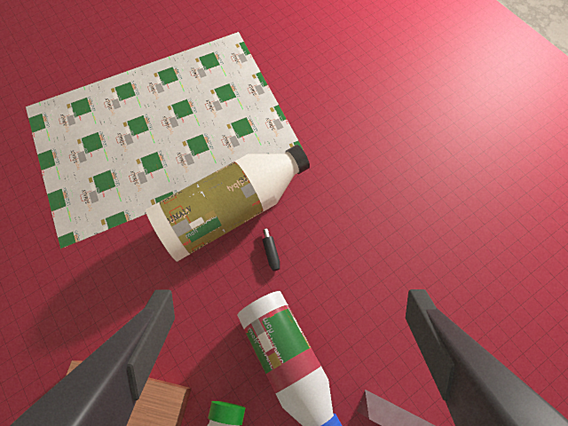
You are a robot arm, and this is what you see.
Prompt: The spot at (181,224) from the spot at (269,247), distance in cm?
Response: 9.5

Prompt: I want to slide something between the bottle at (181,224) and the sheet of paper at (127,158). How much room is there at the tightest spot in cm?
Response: 1.3

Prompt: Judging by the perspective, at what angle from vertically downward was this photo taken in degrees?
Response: 22

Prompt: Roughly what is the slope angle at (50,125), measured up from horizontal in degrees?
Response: 0

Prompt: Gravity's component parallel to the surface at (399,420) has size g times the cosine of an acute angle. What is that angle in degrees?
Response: 18

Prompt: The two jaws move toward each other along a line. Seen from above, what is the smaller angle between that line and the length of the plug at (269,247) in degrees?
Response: 74

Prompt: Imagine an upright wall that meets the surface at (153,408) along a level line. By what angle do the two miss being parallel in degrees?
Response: 90

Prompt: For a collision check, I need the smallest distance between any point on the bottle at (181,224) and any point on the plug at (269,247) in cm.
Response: 1.7

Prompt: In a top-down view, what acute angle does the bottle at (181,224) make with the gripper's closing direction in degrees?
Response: 32

